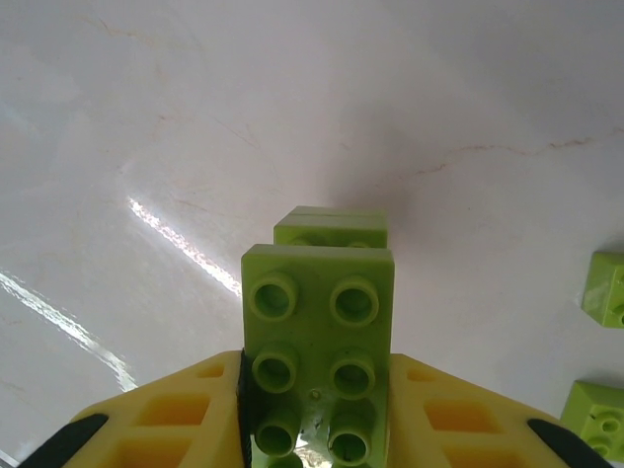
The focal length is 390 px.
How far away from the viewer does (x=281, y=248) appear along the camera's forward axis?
0.270 feet

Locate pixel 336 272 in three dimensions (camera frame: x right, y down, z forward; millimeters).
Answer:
(5, 8, 78)

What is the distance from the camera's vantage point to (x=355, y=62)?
181 mm

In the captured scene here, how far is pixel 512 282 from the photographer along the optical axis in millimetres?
201

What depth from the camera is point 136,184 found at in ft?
0.70

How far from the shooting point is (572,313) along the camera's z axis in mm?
201

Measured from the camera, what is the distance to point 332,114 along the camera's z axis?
0.621ft

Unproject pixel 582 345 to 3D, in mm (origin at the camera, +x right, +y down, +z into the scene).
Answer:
(144, 59, 205)

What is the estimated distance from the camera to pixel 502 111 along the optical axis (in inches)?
7.07

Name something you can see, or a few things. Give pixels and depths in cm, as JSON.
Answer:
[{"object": "long lime-green lego brick", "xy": [318, 324], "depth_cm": 8.0}]

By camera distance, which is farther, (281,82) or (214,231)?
(214,231)

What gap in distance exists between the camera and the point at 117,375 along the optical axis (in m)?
0.25

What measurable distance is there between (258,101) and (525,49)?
125 millimetres

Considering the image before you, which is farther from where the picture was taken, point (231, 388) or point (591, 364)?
point (591, 364)

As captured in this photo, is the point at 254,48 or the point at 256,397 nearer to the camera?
the point at 256,397

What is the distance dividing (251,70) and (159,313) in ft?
0.49

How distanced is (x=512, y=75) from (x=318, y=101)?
8.9 cm

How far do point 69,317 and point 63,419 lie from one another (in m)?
0.08
